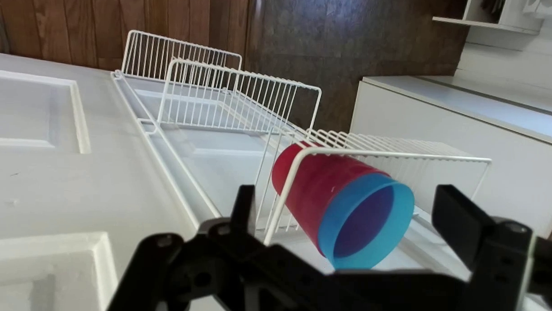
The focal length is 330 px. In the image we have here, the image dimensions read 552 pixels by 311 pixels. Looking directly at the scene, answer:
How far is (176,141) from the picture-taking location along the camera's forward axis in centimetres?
56.2

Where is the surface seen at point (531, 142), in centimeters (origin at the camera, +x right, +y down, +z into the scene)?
(64.6, -3.3, 82.3)

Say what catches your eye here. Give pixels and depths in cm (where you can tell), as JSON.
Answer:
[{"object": "blue cup", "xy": [396, 225], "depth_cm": 25.1}, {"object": "wire basket", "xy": [398, 155]}, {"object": "pink cup", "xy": [317, 186]}]

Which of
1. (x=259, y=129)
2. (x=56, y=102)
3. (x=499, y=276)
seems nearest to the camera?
(x=499, y=276)

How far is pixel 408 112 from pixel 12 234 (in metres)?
1.129

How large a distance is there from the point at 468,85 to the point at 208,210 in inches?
53.09

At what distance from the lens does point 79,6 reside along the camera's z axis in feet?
2.725

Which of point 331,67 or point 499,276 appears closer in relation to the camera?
point 499,276

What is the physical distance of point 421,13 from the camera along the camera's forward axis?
1.362 metres

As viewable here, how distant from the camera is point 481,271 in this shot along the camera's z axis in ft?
0.281

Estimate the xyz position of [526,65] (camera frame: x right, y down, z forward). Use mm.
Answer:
(1032, -369, 1345)

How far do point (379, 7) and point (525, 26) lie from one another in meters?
0.554

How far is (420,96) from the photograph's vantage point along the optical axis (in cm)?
111.3

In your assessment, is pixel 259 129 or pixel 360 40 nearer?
pixel 259 129

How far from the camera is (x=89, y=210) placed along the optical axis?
0.328 m

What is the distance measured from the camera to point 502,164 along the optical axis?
2.903 feet

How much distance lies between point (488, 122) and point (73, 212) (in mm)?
997

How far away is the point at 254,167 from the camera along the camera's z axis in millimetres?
534
